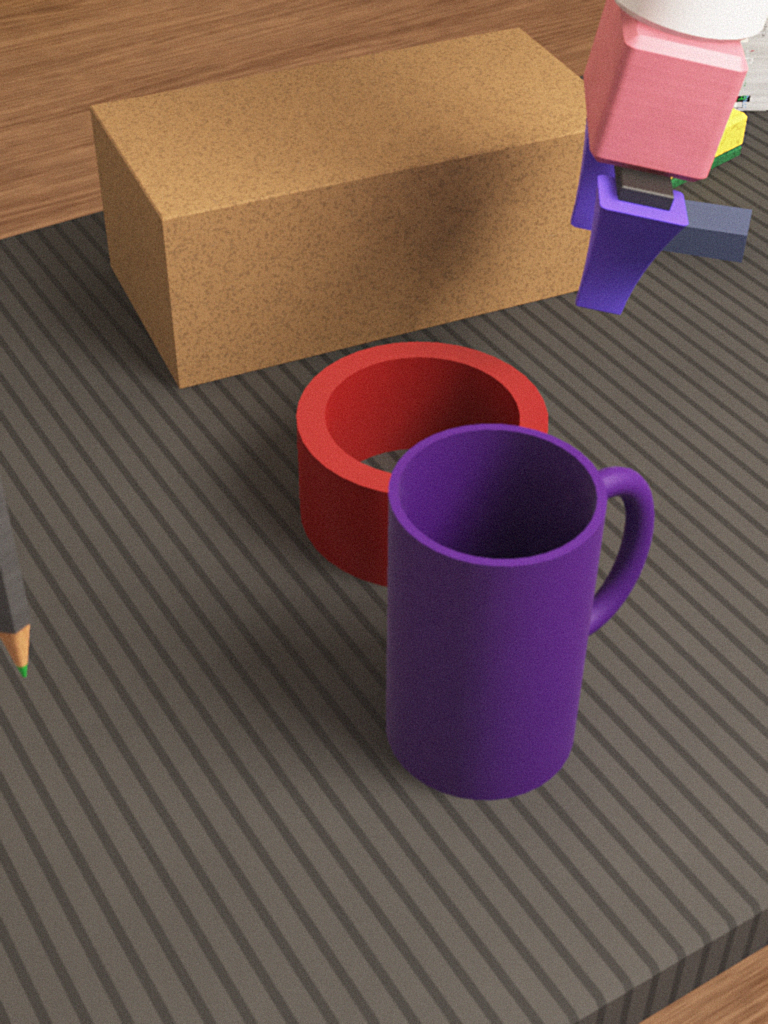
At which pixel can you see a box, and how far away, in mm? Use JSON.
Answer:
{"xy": [343, 200], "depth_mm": 640}

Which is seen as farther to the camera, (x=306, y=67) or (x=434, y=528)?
(x=306, y=67)

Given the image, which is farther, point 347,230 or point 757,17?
point 347,230

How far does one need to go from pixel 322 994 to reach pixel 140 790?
0.324 feet

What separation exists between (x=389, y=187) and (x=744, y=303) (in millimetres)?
194

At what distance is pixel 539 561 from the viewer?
0.427 meters

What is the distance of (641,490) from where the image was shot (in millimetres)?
488

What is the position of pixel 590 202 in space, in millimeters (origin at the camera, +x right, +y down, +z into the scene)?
(85, -127, 611)

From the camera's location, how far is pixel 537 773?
496 mm

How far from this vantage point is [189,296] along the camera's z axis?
0.638 m

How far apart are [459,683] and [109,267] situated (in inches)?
14.54

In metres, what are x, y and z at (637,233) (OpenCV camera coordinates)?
(0.091, -0.100, 0.533)

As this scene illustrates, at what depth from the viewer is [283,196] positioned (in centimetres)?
62.7

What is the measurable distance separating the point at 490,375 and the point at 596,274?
64mm

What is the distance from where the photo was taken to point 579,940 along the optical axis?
0.458 meters

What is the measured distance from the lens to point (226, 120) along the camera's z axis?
0.675 meters

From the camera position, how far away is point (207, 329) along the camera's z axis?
2.142 feet
